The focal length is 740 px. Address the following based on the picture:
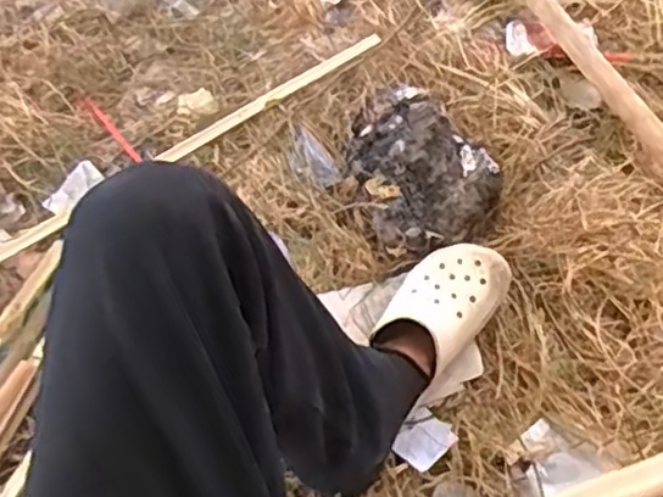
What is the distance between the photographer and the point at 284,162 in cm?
100.9

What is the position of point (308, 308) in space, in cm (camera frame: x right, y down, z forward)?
(-1.5, 4.7, 61.5)

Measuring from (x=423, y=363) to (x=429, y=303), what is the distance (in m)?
0.066

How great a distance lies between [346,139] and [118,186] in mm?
597

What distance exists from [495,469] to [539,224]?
296 millimetres

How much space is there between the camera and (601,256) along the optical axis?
85.0 centimetres

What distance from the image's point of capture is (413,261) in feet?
2.916

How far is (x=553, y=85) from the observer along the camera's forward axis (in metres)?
1.002

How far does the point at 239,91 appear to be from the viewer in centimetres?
109.0

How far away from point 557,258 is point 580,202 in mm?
83

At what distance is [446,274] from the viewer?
84.2cm

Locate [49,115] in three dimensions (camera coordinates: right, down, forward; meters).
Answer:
(-0.410, -0.201, 1.133)

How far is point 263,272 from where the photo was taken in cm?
54.3

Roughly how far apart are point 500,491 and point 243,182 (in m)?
0.508

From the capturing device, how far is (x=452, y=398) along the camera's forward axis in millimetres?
833

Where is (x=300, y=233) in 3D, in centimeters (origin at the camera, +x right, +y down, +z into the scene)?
(-3.5, -2.2, 95.5)

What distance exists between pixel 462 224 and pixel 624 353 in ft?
0.757

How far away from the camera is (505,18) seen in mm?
1078
